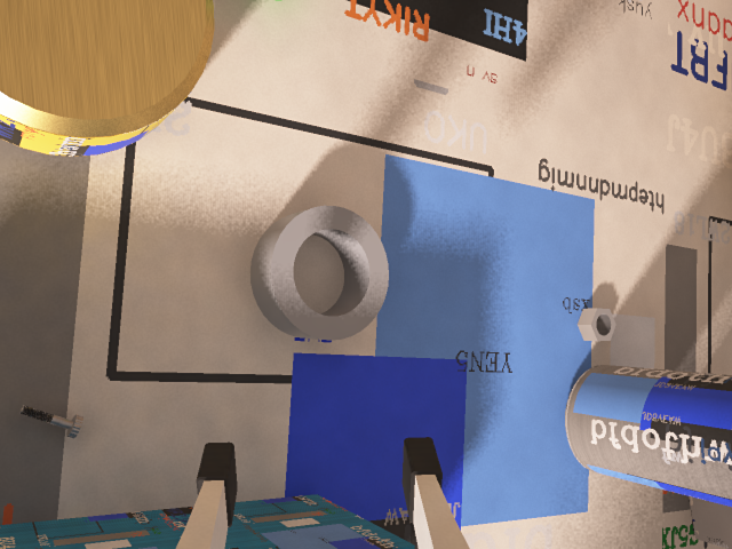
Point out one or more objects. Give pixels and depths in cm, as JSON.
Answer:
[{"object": "bolt", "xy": [55, 420], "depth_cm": 19.9}, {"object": "nut", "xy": [602, 321], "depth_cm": 33.8}, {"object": "can", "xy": [63, 65], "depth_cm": 17.8}]

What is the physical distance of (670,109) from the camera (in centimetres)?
38.3

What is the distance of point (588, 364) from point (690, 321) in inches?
3.45

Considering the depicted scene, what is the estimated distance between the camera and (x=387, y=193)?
276mm

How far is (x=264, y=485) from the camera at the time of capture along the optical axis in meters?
0.24

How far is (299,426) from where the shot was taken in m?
0.25

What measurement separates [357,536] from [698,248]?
287 mm

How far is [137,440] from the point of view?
0.22 meters

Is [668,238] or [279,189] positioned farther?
[668,238]

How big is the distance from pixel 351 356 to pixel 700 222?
24.7cm

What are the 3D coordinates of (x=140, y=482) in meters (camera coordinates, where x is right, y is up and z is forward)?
(-0.076, -0.070, 0.217)

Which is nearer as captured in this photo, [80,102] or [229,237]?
[80,102]

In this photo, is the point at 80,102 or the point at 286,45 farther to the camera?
the point at 286,45

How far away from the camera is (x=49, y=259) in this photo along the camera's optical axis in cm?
20.5

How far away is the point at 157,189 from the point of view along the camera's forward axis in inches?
8.84

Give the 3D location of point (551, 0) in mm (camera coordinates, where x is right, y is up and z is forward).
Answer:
(93, 138, 335)

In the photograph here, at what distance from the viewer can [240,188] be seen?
24.1 cm

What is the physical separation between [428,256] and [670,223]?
0.563ft
